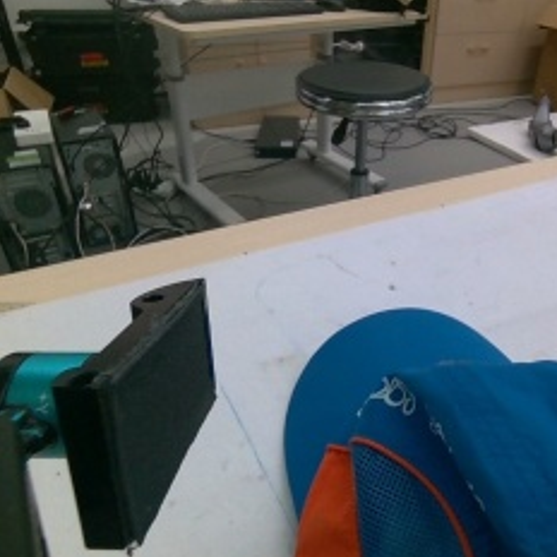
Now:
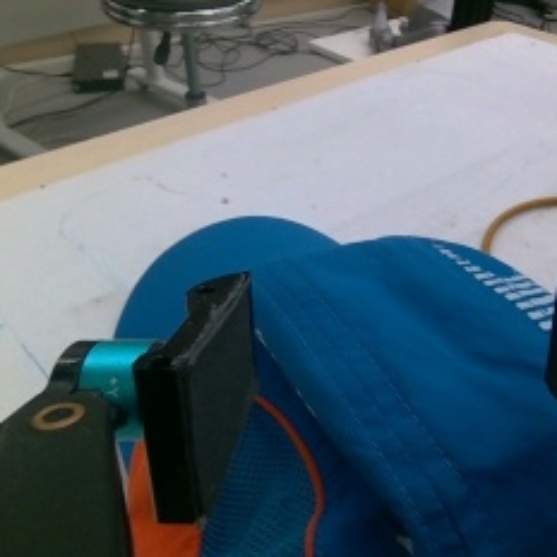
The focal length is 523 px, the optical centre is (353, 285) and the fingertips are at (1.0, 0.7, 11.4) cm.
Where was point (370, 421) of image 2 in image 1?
[534, 525]
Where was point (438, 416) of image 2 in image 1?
out of view
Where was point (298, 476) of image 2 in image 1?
[455, 556]
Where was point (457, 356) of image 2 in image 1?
out of view
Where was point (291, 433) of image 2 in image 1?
[451, 516]
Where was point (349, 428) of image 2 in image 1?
[515, 527]
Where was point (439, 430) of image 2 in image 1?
out of view
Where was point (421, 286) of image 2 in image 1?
out of view
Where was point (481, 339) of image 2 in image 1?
out of view
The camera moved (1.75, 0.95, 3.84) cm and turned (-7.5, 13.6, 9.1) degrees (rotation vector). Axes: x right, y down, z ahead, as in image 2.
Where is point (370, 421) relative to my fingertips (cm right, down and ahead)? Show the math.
In image 1: (534, 525)
Lens distortion: small
Without the rotation = (534, 525) rotated by (7.5, -13.6, -9.1) degrees = (425, 417)
Shift in x = 425 − 370 = 55 px
Pixels from centre = 425 − 353 = 72 px
Depth = (focal length × move right − pixels from centre × move ahead) / shift = (523 × 1.75 − 72 × 3.84) / 55 = (915.25 − 276.48) / 55 = 638.77 / 55 = 11.6 cm
Right of the camera = (x − centre x) × depth / focal length = (370 − 353) × 11.6 / 523 = 0.4 cm
Down from the camera = (y − centre y) × depth / focal length = (421 − 285) × 11.6 / 523 = 3.0 cm
From the fingertips = (right, down, depth) − fingertips = (0.4, 3.0, 11.6) − (1.0, 0.7, 11.4) = (-0.6, 2.3, 0.2) cm
Is that point where the fingertips would close? no
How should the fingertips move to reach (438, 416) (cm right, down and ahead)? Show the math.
In image 1: out of view, so can't triangulate
Estimated depth ≈ 11.7 cm
Right of the camera = (x − centre x) × depth / focal length = (438 − 353) × 11.7 / 523 = 1.9 cm
Down from the camera = (y − centre y) × depth / focal length = (416 − 285) × 11.7 / 523 = 2.9 cm
From the fingertips = (right, down, depth) − fingertips = (1.9, 2.9, 11.7) − (1.0, 0.7, 11.4) = (0.9, 2.2, 0.3) cm
Is that point where the fingertips would close? no
